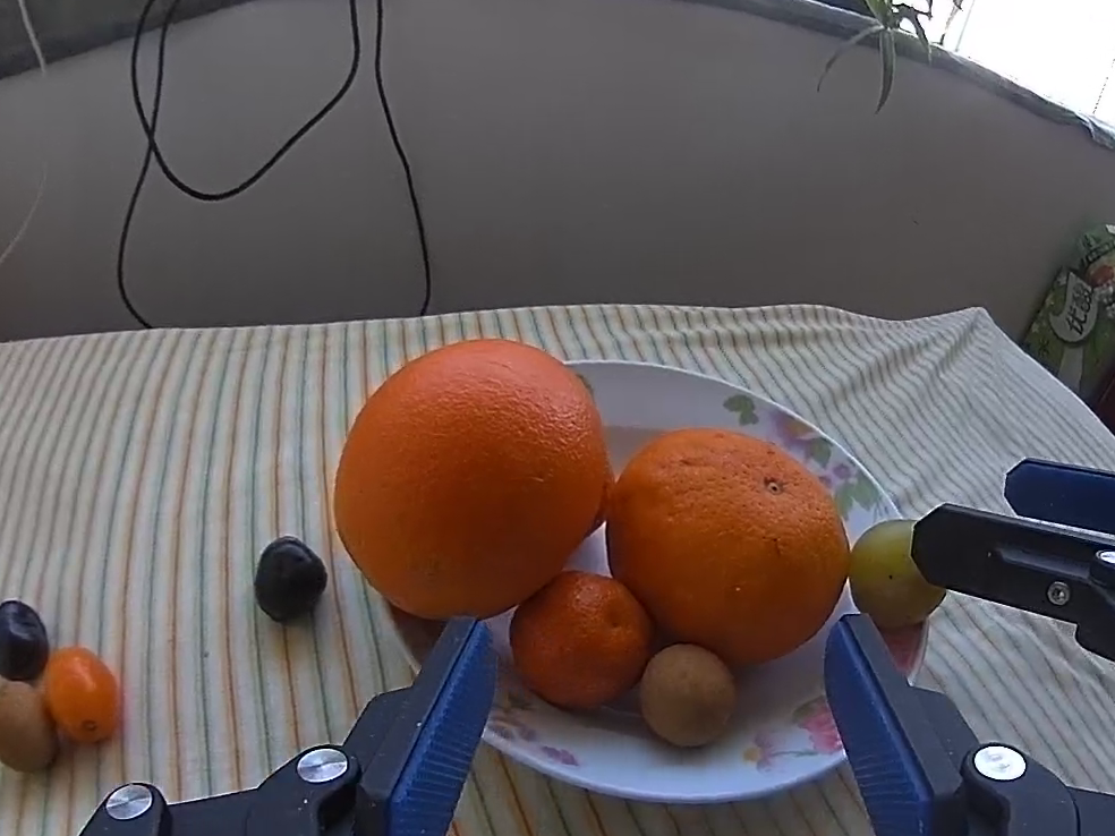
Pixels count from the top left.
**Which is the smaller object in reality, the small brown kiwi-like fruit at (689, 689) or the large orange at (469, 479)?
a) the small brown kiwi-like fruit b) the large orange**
a

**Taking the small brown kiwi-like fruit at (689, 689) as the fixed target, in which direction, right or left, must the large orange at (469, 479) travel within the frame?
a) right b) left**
a

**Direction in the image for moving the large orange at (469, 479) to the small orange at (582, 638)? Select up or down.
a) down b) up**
a

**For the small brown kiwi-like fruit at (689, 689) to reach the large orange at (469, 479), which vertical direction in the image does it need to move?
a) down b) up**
b

